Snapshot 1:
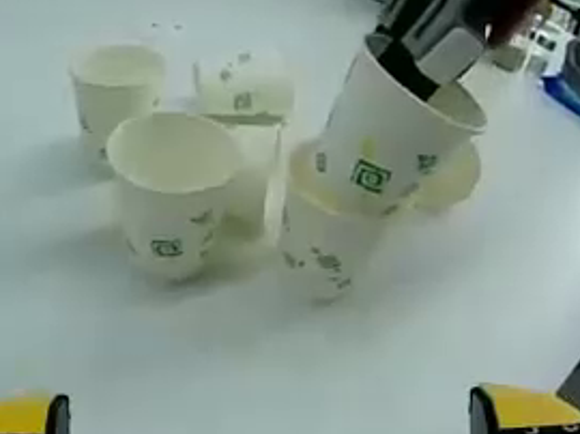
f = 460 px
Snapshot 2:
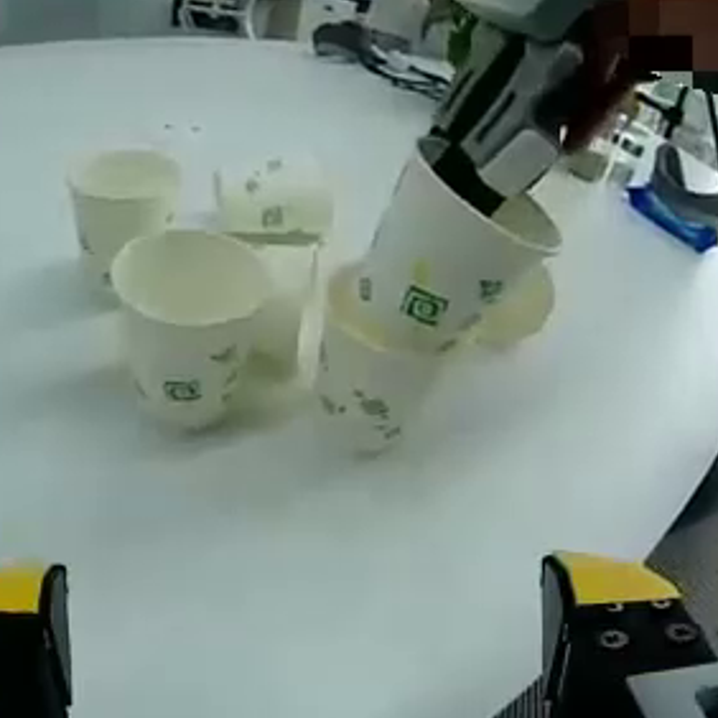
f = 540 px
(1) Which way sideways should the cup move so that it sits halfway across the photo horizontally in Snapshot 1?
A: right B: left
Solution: A
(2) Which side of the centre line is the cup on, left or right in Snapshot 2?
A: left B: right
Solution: A
